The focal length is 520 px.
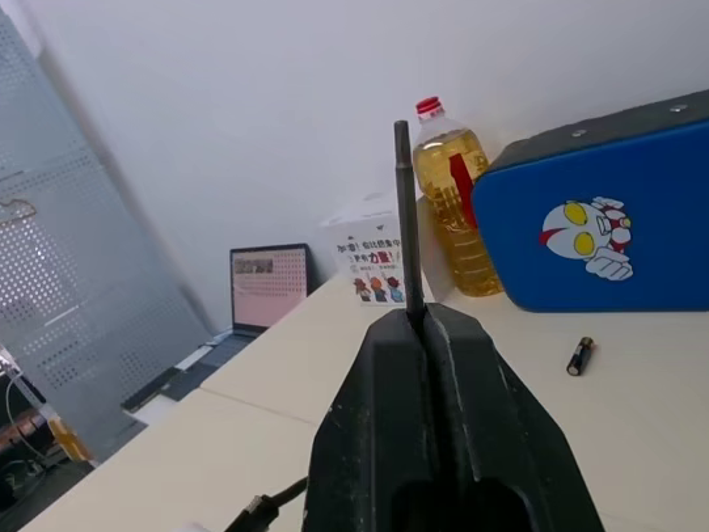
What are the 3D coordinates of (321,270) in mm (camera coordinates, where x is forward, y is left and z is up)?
(1102, 68, -10)

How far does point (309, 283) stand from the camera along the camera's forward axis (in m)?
1.097

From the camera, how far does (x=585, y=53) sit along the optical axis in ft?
1.902

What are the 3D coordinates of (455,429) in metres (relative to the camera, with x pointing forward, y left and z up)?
(0.065, -0.013, -0.021)

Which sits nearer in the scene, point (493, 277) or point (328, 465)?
point (328, 465)

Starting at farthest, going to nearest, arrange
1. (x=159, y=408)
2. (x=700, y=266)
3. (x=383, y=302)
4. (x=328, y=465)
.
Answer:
1. (x=159, y=408)
2. (x=383, y=302)
3. (x=700, y=266)
4. (x=328, y=465)

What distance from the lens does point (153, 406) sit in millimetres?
1154

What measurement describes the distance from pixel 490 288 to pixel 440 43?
33.1cm

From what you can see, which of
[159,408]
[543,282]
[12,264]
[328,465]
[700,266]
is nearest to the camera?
[328,465]

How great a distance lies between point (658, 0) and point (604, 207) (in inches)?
8.69

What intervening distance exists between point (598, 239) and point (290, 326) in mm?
518

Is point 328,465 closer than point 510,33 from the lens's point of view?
Yes

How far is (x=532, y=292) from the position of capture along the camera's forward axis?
0.588 metres

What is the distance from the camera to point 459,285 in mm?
717

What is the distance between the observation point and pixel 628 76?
564 mm

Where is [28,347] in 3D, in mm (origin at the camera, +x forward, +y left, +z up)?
(1445, 911, -229)

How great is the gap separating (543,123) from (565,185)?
0.164m

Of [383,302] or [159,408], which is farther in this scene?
[159,408]

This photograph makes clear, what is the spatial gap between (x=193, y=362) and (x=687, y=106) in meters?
1.151

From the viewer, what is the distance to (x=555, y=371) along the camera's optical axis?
0.504 m

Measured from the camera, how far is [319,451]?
2.56 inches

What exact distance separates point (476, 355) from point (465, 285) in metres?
0.643

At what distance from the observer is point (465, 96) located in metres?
0.694
